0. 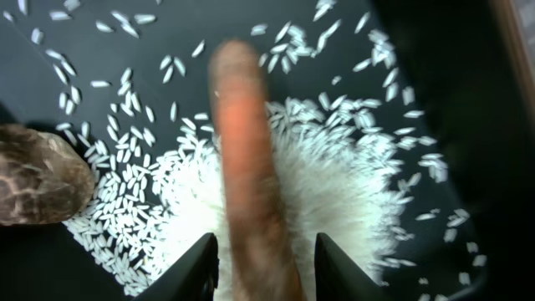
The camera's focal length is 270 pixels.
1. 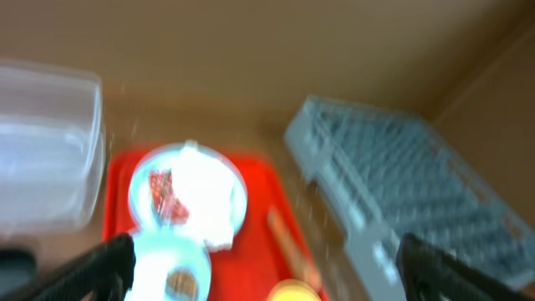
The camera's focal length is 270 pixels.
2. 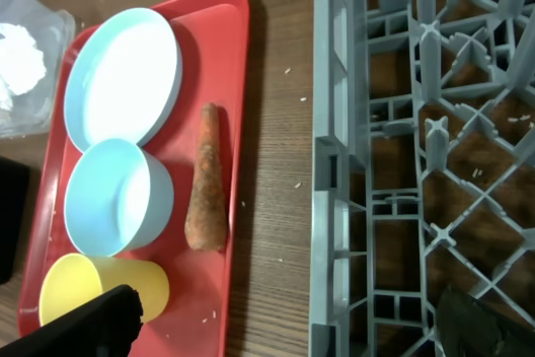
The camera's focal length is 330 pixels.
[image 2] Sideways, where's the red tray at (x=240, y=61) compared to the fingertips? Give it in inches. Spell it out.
left by two inches
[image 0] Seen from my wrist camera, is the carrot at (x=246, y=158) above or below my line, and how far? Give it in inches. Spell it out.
up by one inch
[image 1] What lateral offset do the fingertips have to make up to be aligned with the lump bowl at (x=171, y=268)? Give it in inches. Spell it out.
left by five inches
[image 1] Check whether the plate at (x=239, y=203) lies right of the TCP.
no
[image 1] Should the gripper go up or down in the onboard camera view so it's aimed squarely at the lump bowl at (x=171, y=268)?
down
